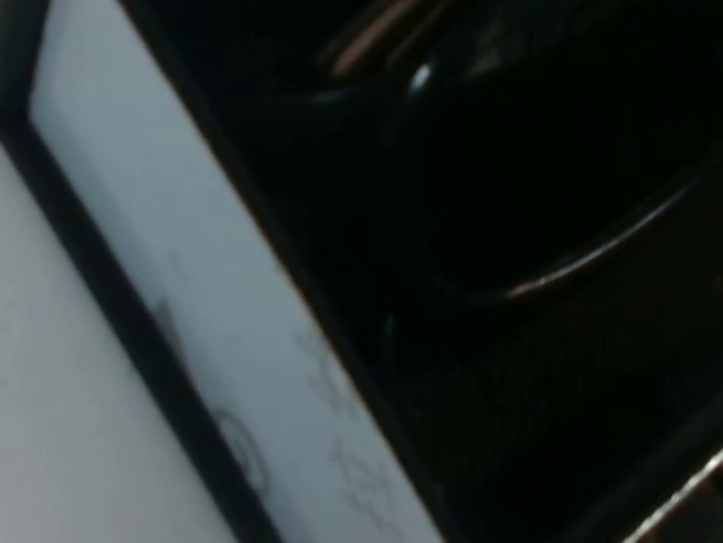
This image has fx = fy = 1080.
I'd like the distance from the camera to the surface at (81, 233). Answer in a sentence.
The surface at (81, 233) sits 0.108 meters from the camera.
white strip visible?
Yes
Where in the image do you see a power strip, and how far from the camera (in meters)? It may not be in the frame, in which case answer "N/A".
N/A
